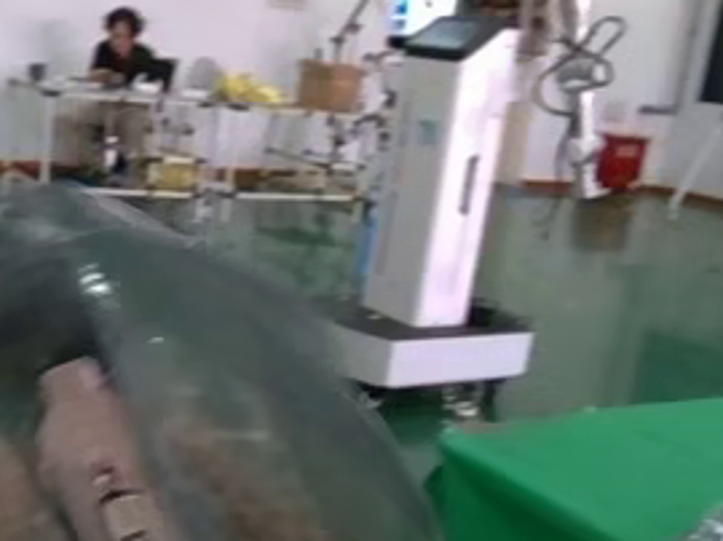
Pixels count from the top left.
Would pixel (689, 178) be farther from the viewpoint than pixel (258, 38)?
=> yes
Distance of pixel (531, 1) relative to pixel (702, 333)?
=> about 2.15 m
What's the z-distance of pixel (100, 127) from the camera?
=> about 5.81 m
